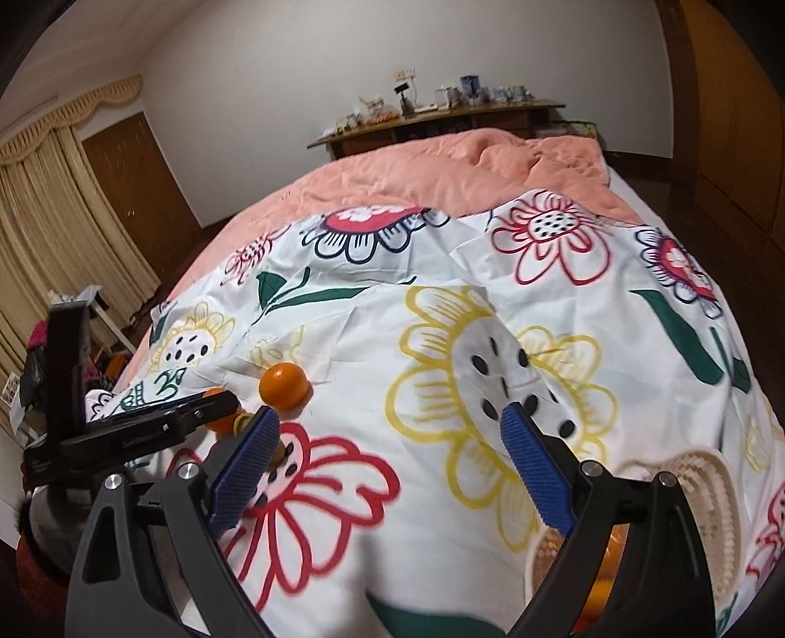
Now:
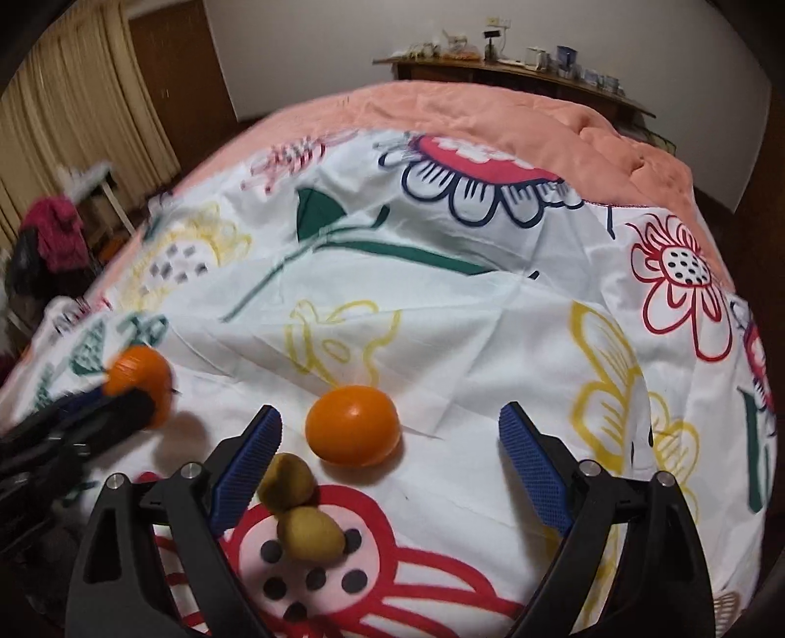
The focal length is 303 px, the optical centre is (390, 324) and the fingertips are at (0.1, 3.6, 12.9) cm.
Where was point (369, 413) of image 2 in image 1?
[286, 372]
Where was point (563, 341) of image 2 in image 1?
[398, 309]
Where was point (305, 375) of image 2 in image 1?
[260, 370]
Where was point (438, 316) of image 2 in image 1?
[325, 321]
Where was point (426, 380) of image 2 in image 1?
[319, 355]
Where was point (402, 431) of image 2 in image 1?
[311, 384]
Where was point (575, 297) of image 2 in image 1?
[427, 283]
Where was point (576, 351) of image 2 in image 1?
[406, 311]
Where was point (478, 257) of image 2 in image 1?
[370, 282]
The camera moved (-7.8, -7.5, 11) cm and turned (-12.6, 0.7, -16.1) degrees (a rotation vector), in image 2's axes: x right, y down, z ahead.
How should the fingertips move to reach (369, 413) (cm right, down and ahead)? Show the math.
Match in image 1: (286, 372)
Lens distortion: small
With the camera's turn undone = (286, 372) rotated by (12.6, -0.7, 16.1) degrees = (282, 275)
Shift in y = 275 - 413 = -138 px
Pixels from centre = 275 - 324 = -49 px
Depth = (focal length * move down - pixels from centre * move ahead) / shift = (303 * (-7.5) - (-49) * 11) / (-138) = (-2272.5 - (-539)) / (-138) = -1733.5 / (-138) = 12.6 cm
Right of the camera = (x - centre x) * depth / focal length = (369 - 390) * 12.6 / 303 = -0.9 cm
Down from the camera = (y - centre y) * depth / focal length = (413 - 324) * 12.6 / 303 = 3.7 cm
Offset = (right, down, depth) - fingertips = (-0.9, 3.7, 12.6) - (0.1, 3.6, 12.9) = (-1.0, 0.1, -0.3) cm
If I closed now, would that point be between the fingertips? yes
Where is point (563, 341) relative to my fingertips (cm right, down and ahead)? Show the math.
Match in image 1: (398, 309)
Lens distortion: too large to triangulate
Estimated depth: about 14.4 cm
Right of the camera: about 9.4 cm
Down from the camera: about 1.0 cm
Offset = (right, down, depth) - fingertips = (9.4, 1.0, 14.4) - (0.1, 3.6, 12.9) = (9.3, -2.6, 1.5) cm
If I closed now, would that point be between the fingertips? no
